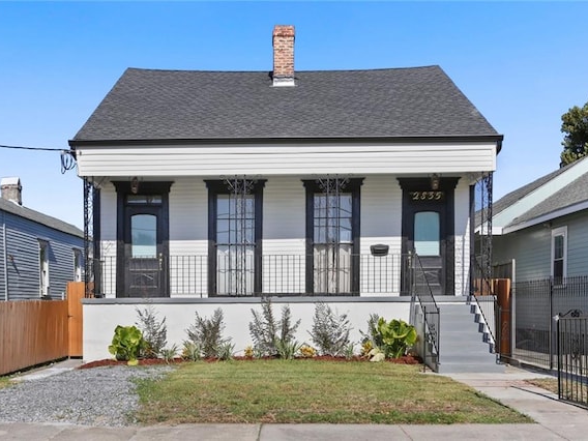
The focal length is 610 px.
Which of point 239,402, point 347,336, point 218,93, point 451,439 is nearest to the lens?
point 451,439

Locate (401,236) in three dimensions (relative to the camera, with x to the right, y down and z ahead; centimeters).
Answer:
(250, 37, 1437)

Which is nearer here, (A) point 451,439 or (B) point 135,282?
(A) point 451,439

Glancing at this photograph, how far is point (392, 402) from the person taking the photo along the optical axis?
811cm

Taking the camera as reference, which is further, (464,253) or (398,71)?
(398,71)

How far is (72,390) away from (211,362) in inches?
147

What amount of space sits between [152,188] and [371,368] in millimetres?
6593

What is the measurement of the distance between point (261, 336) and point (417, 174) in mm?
5152

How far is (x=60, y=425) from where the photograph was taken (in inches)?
273

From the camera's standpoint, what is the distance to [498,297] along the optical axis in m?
14.1

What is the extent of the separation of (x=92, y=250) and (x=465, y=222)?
8767mm

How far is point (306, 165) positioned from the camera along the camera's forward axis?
44.2 feet

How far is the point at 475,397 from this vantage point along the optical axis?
28.4 feet

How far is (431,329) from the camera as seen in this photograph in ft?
39.3

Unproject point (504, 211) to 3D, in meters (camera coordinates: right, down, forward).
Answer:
(6.48, -0.27, 18.98)

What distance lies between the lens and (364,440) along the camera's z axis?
6397mm

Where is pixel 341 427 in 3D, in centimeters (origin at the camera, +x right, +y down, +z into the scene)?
(53, 232, 691)

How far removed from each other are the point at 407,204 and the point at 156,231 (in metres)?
5.94

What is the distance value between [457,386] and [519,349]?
17.0 ft

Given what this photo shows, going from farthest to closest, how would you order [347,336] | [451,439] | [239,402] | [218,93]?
[218,93]
[347,336]
[239,402]
[451,439]

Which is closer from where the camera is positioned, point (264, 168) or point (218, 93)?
point (264, 168)

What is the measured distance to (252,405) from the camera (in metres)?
7.83

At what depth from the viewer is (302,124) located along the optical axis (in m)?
14.1
